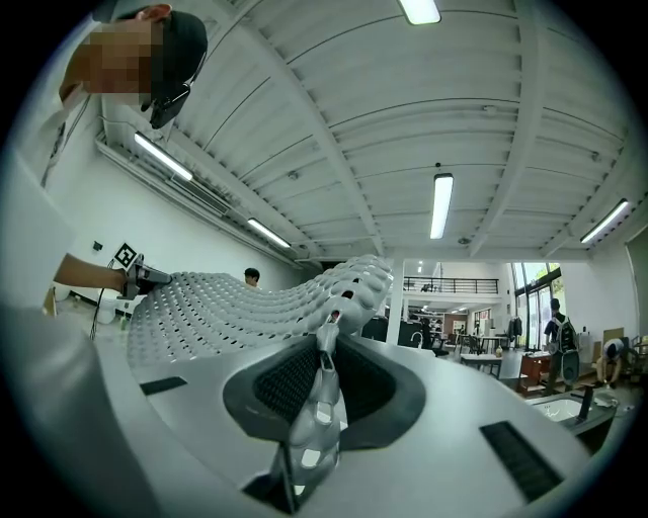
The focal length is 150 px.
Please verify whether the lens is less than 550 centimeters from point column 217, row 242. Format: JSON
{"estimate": true}

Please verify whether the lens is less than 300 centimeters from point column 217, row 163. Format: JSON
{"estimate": true}

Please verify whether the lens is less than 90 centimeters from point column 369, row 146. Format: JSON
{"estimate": false}

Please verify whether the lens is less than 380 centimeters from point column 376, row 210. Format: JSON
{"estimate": true}

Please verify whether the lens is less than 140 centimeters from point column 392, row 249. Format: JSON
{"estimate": false}

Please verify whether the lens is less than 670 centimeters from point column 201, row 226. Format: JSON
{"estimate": true}

